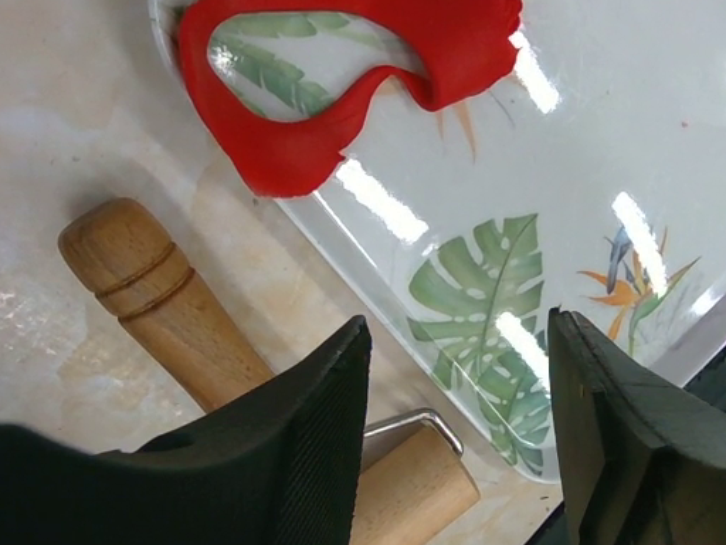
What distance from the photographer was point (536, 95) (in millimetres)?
244

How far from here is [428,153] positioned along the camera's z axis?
0.241 metres

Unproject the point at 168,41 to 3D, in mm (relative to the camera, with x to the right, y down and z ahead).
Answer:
(-57, -69, 191)

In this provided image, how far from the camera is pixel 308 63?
0.711ft

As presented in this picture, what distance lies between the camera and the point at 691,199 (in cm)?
28.9

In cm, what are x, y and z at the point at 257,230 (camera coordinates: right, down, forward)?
(-3.8, -1.6, 23.6)

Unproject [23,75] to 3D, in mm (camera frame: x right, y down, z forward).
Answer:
(-100, -59, 199)

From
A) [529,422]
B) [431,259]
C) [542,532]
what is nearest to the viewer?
[431,259]

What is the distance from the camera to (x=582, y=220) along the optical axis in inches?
10.73

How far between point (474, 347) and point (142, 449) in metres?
0.208

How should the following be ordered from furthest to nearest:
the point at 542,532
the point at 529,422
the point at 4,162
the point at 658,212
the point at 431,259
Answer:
1. the point at 542,532
2. the point at 529,422
3. the point at 658,212
4. the point at 431,259
5. the point at 4,162

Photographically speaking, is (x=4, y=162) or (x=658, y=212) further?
(x=658, y=212)

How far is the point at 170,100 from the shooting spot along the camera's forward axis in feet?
0.697

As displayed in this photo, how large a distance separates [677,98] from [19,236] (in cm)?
26.8

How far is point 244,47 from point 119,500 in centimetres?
18.9

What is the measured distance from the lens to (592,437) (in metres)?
0.099

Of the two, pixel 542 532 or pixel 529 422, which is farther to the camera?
pixel 542 532

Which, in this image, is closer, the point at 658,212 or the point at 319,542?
the point at 319,542

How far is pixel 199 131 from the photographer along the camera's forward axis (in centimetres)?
21.9

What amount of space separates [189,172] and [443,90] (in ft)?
0.304

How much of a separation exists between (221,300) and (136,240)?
4.8cm

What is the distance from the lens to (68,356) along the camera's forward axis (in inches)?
9.14

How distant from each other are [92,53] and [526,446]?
255 millimetres
